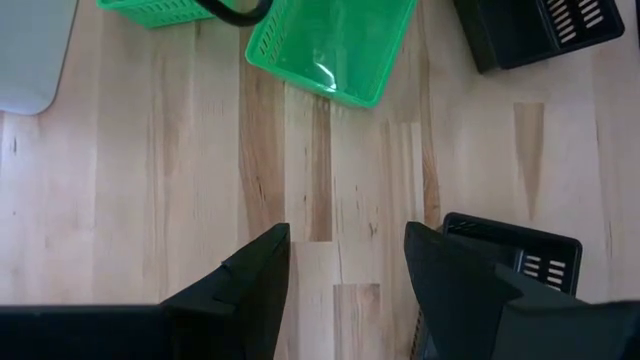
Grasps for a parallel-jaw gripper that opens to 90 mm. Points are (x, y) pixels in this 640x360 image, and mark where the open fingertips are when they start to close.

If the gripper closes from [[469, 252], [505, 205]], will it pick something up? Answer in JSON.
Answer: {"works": true}

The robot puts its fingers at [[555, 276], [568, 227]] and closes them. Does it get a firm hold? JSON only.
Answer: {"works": false, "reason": "finger_hits_object"}

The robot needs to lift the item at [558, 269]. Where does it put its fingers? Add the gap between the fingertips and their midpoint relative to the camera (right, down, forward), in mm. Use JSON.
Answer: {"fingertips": [[487, 250], [505, 211]], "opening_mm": 39, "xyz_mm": [156, 43, 288]}

